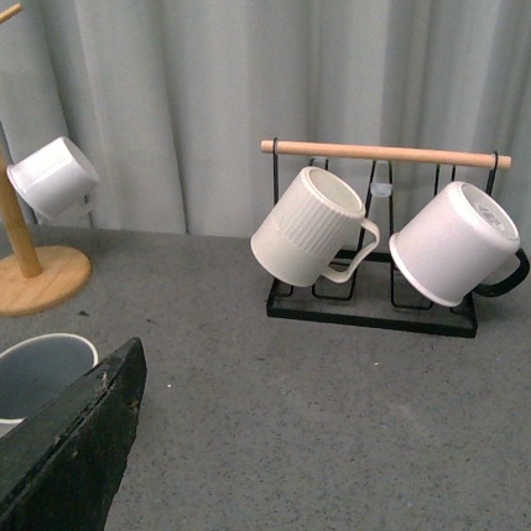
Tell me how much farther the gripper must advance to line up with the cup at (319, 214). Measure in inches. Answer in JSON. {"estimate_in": 12.9}
